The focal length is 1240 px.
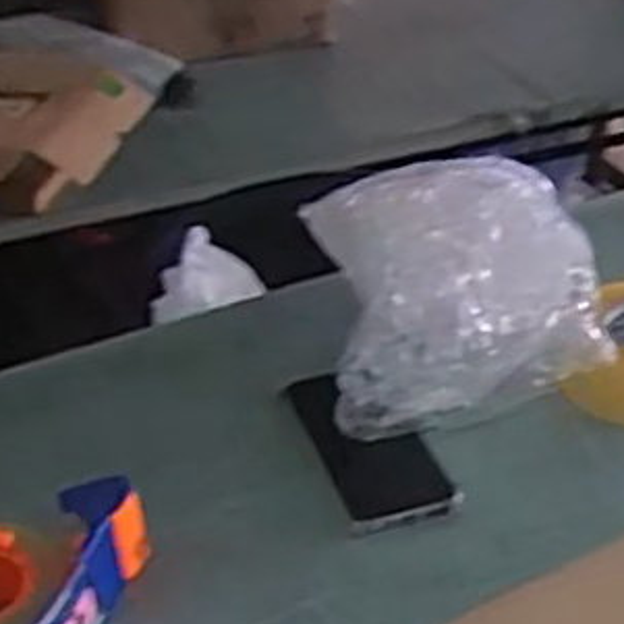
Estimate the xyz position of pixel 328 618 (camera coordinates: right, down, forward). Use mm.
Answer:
(10, 195, 776)

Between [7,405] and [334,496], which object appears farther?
[7,405]

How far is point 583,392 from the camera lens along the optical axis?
0.93m

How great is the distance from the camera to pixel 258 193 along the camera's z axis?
1621 millimetres

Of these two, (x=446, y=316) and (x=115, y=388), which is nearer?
(x=446, y=316)

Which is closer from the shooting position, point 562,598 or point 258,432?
point 562,598

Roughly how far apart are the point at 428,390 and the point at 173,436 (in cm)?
21.6

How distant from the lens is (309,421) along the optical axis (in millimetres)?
934

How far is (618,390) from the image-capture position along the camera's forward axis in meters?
0.93

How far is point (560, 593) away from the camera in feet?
2.41

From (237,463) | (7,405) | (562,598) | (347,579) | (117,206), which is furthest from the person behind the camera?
(117,206)

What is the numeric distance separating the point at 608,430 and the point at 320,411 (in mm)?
217

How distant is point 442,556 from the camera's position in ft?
2.71

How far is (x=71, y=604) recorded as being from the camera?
2.390 feet

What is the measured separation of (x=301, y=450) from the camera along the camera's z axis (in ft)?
3.00

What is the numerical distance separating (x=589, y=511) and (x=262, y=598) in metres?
0.24

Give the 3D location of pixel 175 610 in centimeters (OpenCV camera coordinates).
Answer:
(-9.0, 19.5, 80.6)

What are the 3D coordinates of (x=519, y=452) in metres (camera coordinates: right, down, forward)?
(0.150, 0.102, 0.887)

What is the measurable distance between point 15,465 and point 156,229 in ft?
3.48

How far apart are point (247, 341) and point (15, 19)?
1.53 metres

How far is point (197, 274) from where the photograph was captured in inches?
56.10

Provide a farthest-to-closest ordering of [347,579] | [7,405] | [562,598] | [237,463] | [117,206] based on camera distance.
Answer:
1. [117,206]
2. [7,405]
3. [237,463]
4. [347,579]
5. [562,598]

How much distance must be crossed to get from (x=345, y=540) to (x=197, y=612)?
4.34 inches
